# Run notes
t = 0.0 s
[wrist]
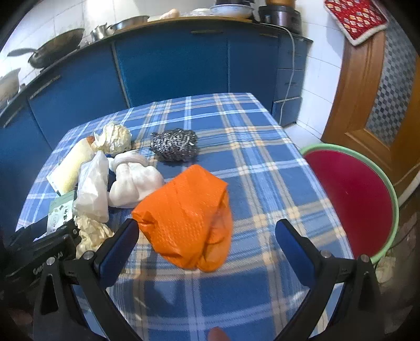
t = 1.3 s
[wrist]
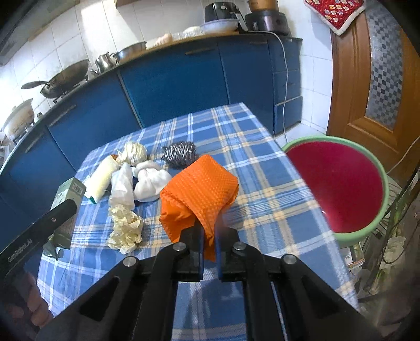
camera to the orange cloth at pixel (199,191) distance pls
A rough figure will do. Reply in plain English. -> Somewhere near 12 centimeters.
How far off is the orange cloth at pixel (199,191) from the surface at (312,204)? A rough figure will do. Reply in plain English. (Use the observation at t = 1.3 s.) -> Close to 15 centimeters.
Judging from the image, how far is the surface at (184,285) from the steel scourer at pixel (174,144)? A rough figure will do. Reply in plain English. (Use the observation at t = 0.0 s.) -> Approximately 15 centimeters.
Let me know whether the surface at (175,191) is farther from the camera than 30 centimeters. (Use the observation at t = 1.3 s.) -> No
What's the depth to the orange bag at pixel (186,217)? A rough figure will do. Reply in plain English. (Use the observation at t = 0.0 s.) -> Depth: 12 centimeters.
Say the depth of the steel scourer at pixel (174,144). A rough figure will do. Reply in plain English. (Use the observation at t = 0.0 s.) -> 19 centimeters or so.
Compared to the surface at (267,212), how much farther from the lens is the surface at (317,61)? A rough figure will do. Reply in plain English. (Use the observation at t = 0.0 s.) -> I'd say 61 centimeters.
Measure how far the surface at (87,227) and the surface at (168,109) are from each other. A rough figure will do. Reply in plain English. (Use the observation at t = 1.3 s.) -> Somewhere around 59 centimeters.
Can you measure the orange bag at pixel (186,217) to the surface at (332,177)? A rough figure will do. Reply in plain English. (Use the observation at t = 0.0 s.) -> About 35 centimeters.
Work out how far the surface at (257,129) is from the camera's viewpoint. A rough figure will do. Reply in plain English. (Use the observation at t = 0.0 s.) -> 25 centimeters from the camera.
